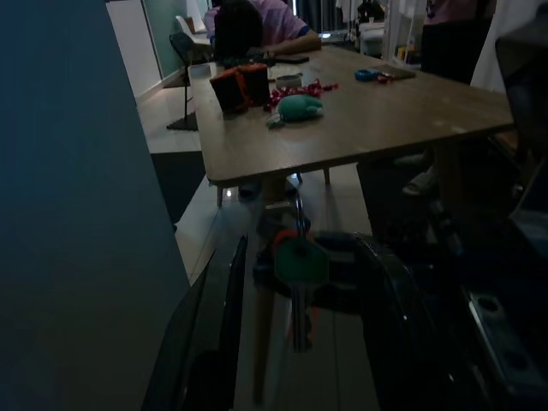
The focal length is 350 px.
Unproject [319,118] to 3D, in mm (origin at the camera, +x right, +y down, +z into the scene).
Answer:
(91, -185, 747)

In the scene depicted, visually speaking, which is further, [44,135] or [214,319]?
[44,135]

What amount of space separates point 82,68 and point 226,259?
351 millimetres

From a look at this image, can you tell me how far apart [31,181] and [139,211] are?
0.172m

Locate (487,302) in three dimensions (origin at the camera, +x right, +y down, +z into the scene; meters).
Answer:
(0.077, 0.035, 0.127)

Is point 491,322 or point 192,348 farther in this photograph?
point 491,322

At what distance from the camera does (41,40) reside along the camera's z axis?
0.298 metres

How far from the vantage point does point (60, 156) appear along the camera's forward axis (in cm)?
31.8

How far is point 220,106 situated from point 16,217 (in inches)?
24.68

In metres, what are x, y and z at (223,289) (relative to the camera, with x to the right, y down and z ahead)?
(-0.012, 0.019, 0.077)

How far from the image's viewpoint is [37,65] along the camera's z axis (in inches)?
11.53

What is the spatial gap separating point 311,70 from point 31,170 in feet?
3.383

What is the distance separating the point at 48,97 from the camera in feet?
0.999

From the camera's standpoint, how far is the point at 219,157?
62.6 centimetres

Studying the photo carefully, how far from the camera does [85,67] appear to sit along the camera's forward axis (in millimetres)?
352

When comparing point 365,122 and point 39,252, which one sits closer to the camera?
point 39,252

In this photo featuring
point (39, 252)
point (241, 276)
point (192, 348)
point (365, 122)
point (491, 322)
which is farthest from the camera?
point (365, 122)

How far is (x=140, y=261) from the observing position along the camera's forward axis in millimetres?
455

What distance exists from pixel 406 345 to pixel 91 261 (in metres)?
0.362

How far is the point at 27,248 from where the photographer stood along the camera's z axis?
28.2 centimetres

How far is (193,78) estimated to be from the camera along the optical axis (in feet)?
4.147

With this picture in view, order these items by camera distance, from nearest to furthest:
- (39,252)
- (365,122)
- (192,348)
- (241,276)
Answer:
(192,348)
(241,276)
(39,252)
(365,122)

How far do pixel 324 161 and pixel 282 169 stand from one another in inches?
2.88
